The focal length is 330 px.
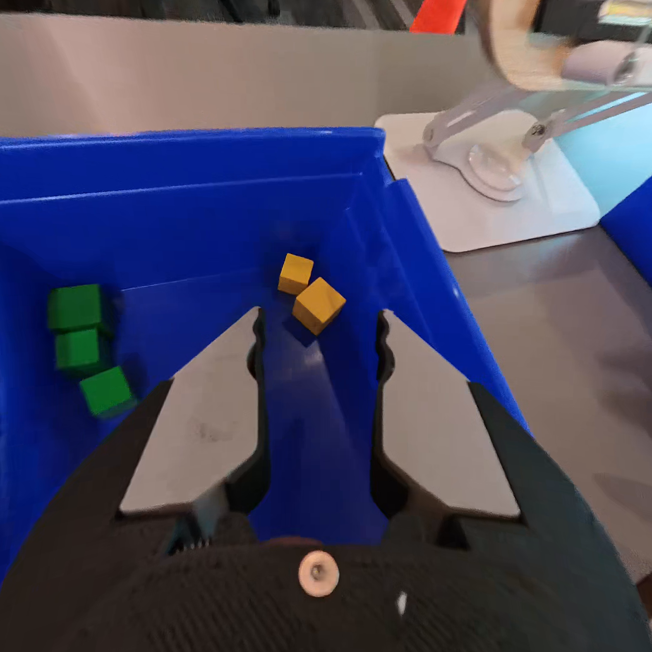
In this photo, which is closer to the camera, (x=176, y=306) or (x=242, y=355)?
(x=242, y=355)

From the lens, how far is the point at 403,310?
7.34 inches

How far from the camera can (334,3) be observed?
1855 millimetres

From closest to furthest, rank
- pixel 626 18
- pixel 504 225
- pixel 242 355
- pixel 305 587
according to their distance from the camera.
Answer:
pixel 305 587, pixel 242 355, pixel 626 18, pixel 504 225

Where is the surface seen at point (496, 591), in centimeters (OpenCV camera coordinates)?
(2.5, 3.8, 4.7)

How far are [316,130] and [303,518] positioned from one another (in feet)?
0.70

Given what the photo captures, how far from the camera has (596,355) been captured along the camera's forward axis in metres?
0.29

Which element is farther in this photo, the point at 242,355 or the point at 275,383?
the point at 275,383

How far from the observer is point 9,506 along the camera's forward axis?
128 mm

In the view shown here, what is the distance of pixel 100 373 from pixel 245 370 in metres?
0.15

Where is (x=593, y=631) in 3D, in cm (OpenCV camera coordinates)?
(3.8, 4.4, 4.6)

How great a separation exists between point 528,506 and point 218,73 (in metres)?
0.41

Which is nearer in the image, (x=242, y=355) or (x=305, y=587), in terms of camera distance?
(x=305, y=587)

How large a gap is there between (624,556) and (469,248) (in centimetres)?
25.6

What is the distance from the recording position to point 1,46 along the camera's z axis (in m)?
0.28

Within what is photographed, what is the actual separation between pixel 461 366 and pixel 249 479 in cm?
11.8

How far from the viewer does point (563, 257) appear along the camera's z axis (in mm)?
335

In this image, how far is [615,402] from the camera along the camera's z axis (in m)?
0.28

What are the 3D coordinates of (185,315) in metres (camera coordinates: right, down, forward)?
(-0.096, -0.007, 0.224)

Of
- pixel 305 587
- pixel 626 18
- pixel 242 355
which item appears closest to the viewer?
pixel 305 587

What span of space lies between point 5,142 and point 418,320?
193 millimetres

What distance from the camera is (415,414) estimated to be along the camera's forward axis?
0.08 meters

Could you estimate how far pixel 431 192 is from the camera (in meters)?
0.32
